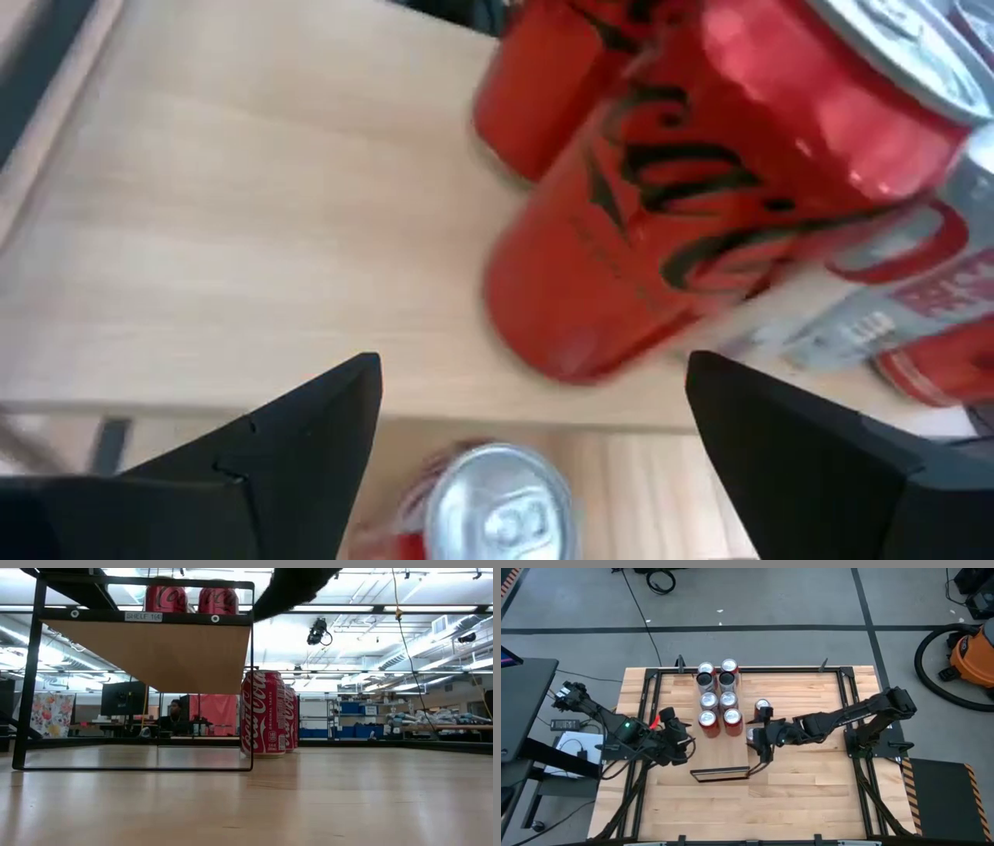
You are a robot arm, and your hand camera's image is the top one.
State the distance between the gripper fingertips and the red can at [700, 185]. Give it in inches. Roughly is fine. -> Close to 2 inches.
